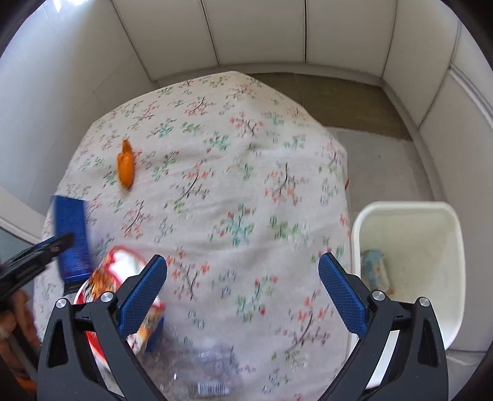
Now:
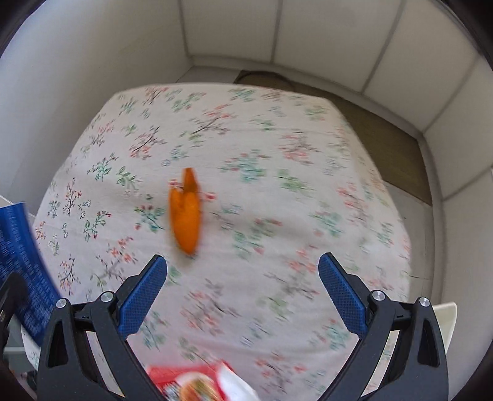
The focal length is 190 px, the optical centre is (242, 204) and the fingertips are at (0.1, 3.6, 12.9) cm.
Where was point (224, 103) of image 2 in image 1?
[154, 101]
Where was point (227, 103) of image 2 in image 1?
[156, 100]
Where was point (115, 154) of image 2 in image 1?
[93, 153]
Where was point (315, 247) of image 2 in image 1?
[206, 160]
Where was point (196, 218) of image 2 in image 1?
[131, 165]
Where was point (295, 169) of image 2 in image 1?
[194, 119]
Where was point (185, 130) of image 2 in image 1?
[130, 124]
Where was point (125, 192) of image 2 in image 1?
[98, 169]
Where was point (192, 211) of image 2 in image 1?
[127, 161]
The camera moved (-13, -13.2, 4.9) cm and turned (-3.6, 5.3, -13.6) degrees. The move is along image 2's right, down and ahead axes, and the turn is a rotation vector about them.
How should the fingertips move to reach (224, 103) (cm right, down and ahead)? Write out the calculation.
Match in image 1: (154, 101)
Lens distortion: too large to triangulate
Estimated depth ≈ 24.6 cm
Right of the camera ≈ -2.6 cm
Down from the camera ≈ -14.5 cm
Offset = (right, down, depth) − fingertips = (-2.6, -14.5, 24.6) − (0.1, 3.6, 12.9) = (-2.7, -18.1, 11.7) cm
Between the fingers? no
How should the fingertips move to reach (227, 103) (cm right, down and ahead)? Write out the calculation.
Match in image 1: (156, 100)
Lens distortion: too large to triangulate
Estimated depth ≈ 24.7 cm
Right of the camera ≈ -2.2 cm
Down from the camera ≈ -14.6 cm
Offset = (right, down, depth) − fingertips = (-2.2, -14.6, 24.7) − (0.1, 3.6, 12.9) = (-2.3, -18.2, 11.8) cm
Between the fingers? no
